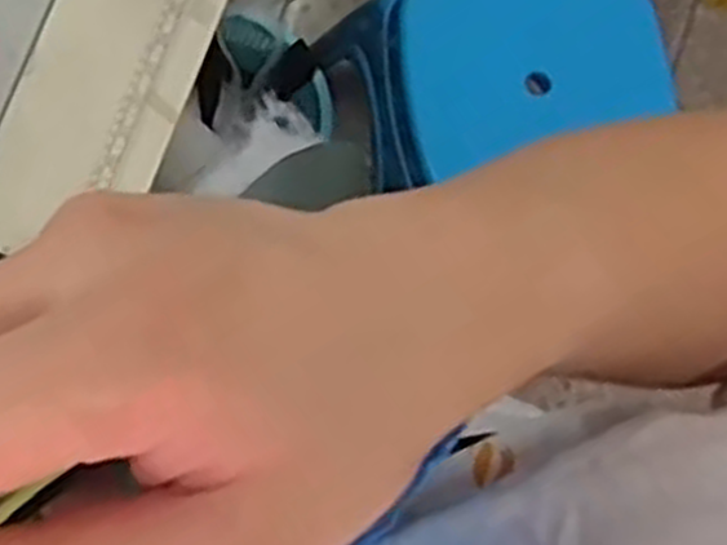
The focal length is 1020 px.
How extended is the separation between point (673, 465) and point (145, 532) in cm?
16.3

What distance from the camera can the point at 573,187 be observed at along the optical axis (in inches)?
11.60

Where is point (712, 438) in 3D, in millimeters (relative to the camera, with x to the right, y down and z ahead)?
(87, 42, 317)

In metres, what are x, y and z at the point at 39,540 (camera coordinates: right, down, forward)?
(-0.062, 0.052, 0.193)

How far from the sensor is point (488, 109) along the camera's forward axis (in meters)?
1.083

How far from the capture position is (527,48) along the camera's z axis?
1085mm

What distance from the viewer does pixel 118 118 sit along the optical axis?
28.07 inches

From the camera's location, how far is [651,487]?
30.7 cm

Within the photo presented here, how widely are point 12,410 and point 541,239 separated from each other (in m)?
0.154

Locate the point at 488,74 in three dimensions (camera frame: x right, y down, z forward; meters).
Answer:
(0.117, -0.201, 1.077)

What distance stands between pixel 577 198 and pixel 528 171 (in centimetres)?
1.8

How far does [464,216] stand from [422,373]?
44mm

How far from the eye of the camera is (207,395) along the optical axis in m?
0.188

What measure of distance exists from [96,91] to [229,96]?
56.6cm

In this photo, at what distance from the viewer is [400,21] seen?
1059 mm

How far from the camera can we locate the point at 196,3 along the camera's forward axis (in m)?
0.733

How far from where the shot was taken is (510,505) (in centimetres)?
32.9
